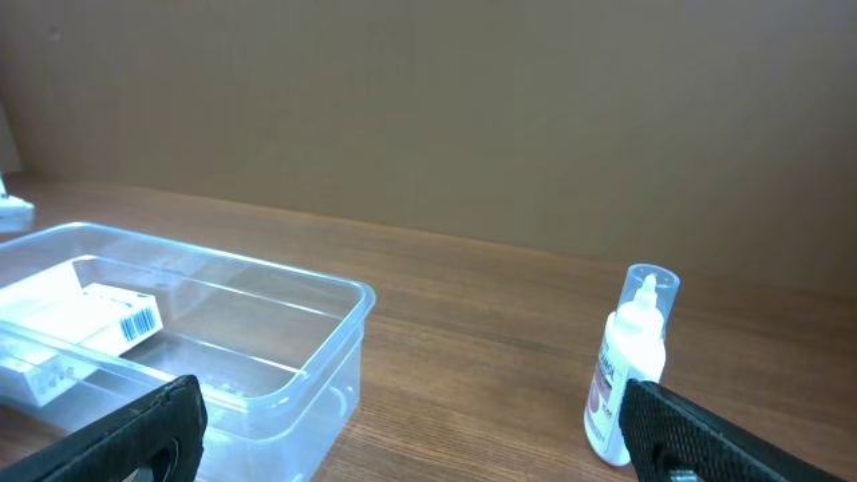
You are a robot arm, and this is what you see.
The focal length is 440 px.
Q: Which way should the camera pan to bring the container at pixel [263, 319] to the centre of the view, right or left?
Options: left | right
A: left
Q: Which way should the gripper drift, right or left, to steer clear of the bottle at pixel [632, 356]?
Options: left | right
A: left
